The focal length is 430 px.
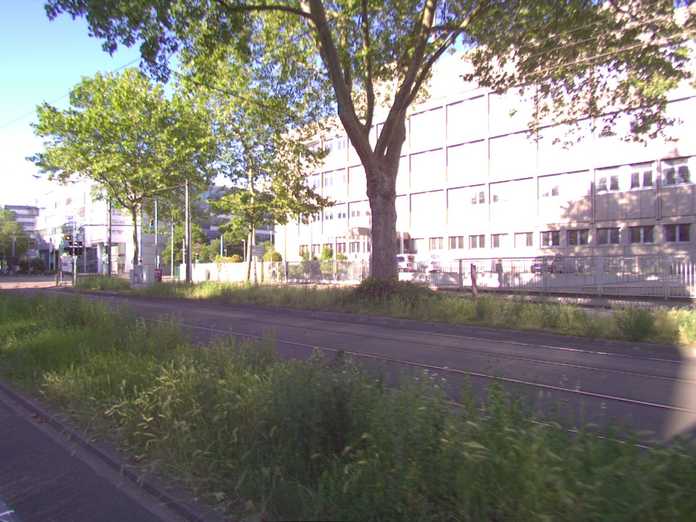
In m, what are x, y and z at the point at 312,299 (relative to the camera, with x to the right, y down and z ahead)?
(-1.26, 1.31, 15.11)

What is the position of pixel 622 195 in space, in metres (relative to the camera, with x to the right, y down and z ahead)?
(23.63, -5.55, 39.59)

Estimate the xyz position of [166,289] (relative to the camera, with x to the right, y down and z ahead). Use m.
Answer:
(-9.01, 1.37, 20.95)

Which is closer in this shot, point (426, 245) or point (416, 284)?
point (416, 284)

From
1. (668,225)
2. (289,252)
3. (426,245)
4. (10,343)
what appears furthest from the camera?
(289,252)

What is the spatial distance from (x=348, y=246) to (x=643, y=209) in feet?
104

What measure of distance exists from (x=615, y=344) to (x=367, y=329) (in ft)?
16.7

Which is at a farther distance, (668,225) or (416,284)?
(668,225)

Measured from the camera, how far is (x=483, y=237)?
57.1 m

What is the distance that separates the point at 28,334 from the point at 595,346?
10372 mm

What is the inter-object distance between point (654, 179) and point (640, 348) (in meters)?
46.0

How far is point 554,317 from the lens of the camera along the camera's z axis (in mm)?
9966

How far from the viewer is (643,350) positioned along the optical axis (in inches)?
323

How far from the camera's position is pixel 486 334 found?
10.0 metres

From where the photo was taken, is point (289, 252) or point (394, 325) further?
point (289, 252)

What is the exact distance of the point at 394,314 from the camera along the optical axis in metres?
12.1

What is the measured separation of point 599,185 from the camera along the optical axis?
40.8 meters

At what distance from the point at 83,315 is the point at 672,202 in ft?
143

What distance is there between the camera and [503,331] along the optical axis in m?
9.81

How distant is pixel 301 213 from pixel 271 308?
39.4 feet

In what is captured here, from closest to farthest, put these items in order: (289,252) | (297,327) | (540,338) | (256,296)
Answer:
(540,338), (297,327), (256,296), (289,252)

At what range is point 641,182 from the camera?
46237 mm

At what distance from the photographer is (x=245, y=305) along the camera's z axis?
15929mm
